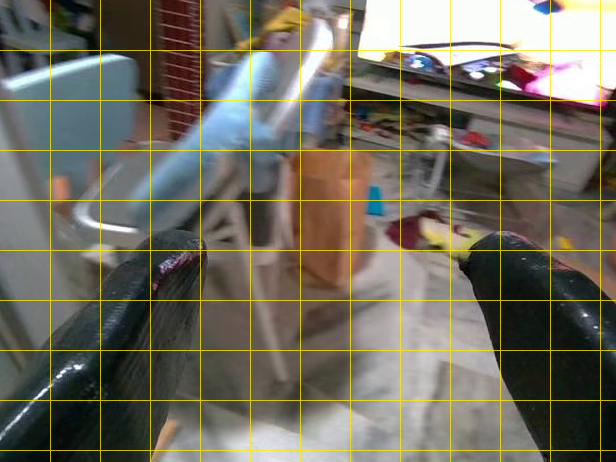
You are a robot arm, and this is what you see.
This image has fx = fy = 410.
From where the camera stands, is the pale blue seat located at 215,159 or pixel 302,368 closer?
pale blue seat located at 215,159

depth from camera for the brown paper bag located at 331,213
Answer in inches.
43.5

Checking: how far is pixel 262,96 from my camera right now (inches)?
28.3

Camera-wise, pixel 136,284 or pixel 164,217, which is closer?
pixel 136,284

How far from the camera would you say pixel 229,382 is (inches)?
37.1

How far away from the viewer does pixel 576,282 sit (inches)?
2.8

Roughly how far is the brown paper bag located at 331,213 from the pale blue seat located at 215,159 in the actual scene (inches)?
21.3

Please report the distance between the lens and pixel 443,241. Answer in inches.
54.9

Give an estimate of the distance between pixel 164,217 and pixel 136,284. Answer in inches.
25.3

